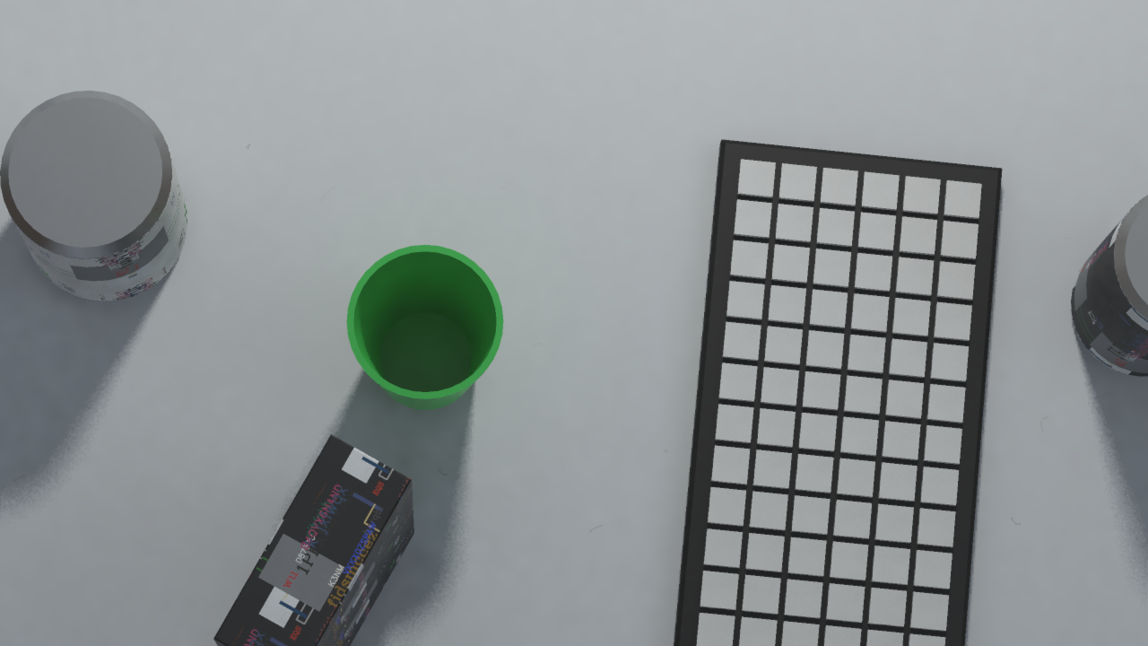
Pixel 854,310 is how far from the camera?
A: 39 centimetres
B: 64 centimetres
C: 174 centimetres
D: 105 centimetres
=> C
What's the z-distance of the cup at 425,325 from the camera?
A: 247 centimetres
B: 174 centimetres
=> B
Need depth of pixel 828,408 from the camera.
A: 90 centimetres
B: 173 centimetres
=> B
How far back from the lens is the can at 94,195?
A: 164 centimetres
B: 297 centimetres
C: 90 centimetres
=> A
